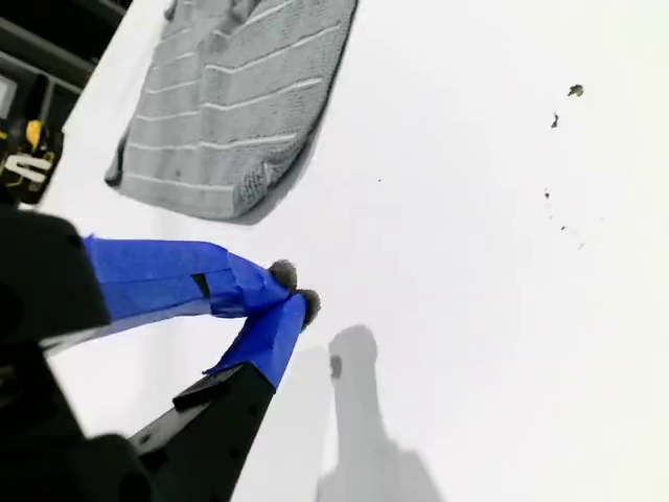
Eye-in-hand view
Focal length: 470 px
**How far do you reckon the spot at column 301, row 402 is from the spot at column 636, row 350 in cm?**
11.1

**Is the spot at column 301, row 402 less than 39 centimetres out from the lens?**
yes

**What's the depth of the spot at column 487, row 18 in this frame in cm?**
15.9

